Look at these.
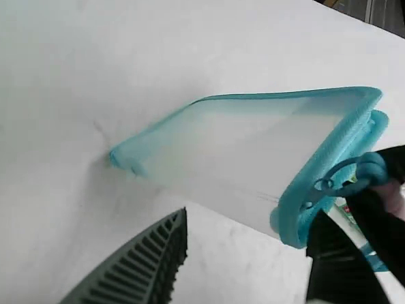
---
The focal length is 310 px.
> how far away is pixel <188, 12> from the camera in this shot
around 0.384 meters
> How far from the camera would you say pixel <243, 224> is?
around 0.317 meters
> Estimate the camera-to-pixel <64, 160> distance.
around 0.308 meters
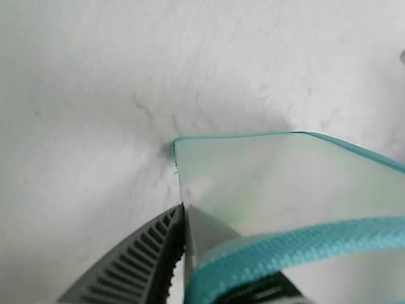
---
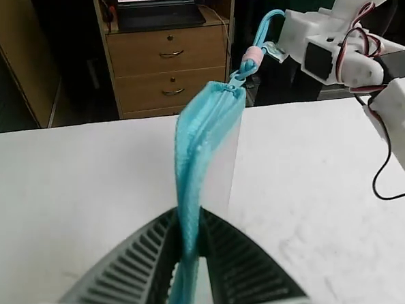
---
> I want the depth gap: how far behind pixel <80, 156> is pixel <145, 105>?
around 0.909 meters
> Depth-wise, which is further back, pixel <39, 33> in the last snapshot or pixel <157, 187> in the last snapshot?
pixel <39, 33> in the last snapshot
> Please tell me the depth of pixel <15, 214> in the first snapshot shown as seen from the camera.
around 0.287 meters
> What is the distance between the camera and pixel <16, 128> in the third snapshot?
around 1.063 meters
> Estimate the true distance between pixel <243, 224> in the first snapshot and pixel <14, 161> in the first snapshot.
around 0.234 meters
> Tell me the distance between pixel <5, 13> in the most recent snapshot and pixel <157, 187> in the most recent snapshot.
around 0.942 meters
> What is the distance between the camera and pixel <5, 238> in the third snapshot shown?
around 0.443 meters
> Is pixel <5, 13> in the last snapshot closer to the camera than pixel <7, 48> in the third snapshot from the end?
no
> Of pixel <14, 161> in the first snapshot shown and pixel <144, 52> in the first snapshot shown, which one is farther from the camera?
pixel <144, 52> in the first snapshot shown
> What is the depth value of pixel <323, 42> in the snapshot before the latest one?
around 0.286 meters
